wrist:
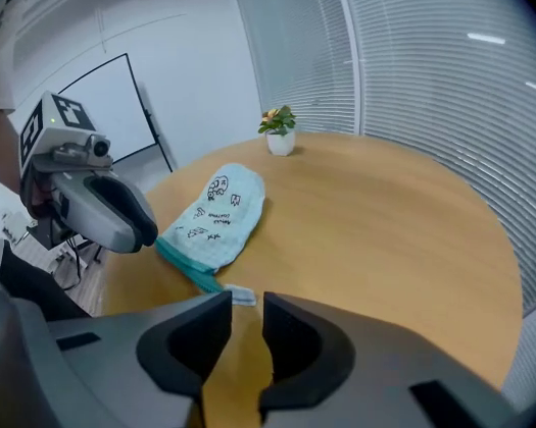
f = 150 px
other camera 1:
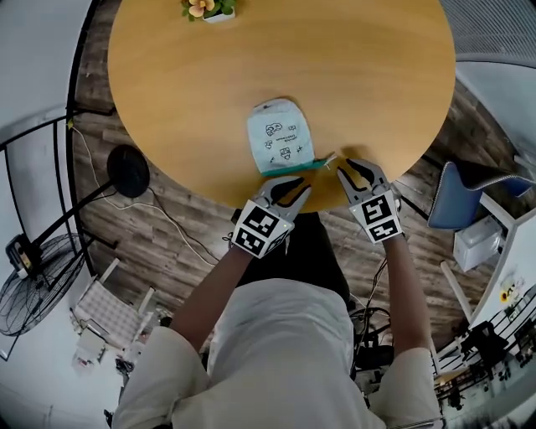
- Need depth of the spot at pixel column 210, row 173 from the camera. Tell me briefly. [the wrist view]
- About 442 mm.
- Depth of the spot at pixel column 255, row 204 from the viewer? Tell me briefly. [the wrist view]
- Somewhere near 223 mm.
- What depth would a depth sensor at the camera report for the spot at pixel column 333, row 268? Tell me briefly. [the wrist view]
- Somewhere near 161 mm.
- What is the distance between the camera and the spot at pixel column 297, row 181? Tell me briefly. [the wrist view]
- Roughly 329 mm.
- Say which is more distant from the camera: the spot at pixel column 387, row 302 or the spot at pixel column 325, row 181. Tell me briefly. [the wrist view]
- The spot at pixel column 325, row 181 is further away.
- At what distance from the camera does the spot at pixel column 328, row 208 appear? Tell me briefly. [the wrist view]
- The camera is 244 mm from the spot at pixel column 328, row 208.
